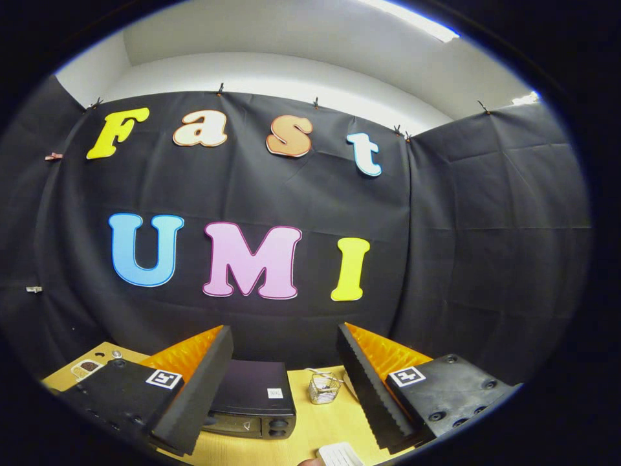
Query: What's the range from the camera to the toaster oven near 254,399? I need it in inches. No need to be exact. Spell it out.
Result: Eleven inches
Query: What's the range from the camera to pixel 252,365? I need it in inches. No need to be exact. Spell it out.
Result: Seventeen inches
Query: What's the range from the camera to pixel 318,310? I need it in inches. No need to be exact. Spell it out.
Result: Thirty-two inches
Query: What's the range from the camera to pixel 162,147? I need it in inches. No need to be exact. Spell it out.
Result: Twenty-seven inches
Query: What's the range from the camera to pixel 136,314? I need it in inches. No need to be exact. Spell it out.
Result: Twenty-two inches
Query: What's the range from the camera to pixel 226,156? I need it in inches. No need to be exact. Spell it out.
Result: Thirty-one inches
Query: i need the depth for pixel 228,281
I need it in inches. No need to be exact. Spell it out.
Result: Twenty-eight inches
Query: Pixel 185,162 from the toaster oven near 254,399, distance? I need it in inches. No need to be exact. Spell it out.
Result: Thirty-seven inches
